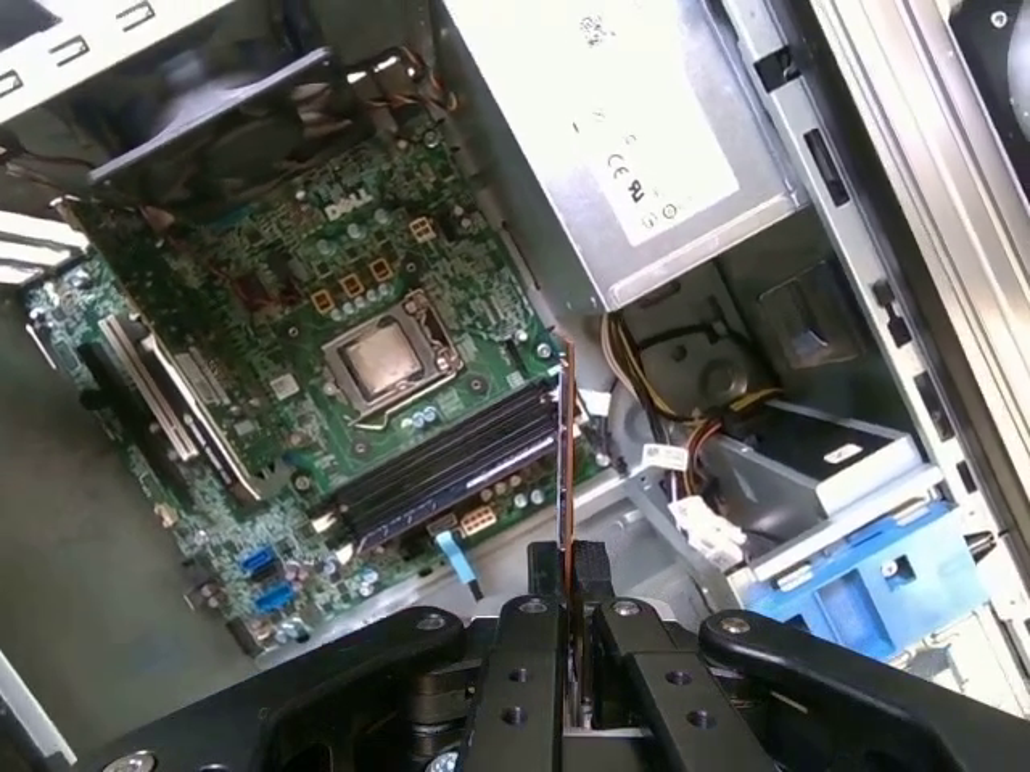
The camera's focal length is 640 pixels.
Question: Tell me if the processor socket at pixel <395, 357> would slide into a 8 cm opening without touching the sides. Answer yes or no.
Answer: Yes

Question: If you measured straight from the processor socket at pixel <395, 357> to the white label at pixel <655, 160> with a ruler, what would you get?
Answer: I get 19 cm.

